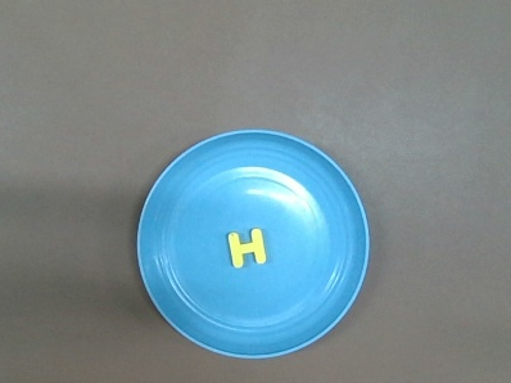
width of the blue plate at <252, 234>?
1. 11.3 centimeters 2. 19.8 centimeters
2

